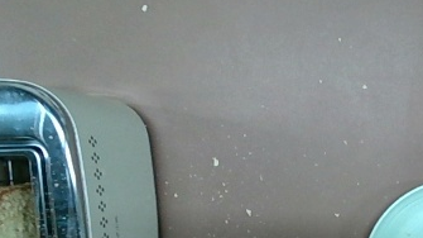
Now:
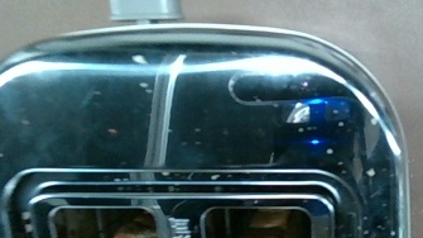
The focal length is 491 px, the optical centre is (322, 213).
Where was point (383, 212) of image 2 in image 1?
[58, 155]
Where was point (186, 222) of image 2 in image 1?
out of view
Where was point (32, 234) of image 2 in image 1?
out of view
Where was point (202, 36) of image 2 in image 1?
out of view
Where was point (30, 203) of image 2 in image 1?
out of view
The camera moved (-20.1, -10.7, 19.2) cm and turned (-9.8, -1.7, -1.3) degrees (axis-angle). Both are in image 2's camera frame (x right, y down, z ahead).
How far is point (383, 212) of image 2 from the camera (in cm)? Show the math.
In image 1: (58, 155)
Lens distortion: small
Corrected for the turn = (58, 155) rotated by (9.8, 1.7, 1.3) degrees = (70, 63)
Shift in x = 70 − 383 = -313 px
Pixels from centre = 70 − 322 = -252 px
Depth = (focal length × move right − pixels from centre × move ahead) ÷ shift = (491 × (-20.1) − (-252) × 19.2) ÷ (-313) = (-9869.1 − (-4838.4)) ÷ (-313) = -5030.7 ÷ (-313) = 16.1 cm
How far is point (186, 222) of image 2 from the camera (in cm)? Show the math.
In image 1: out of view, so can't triangulate
Depth by eye ≈ 16.2 cm
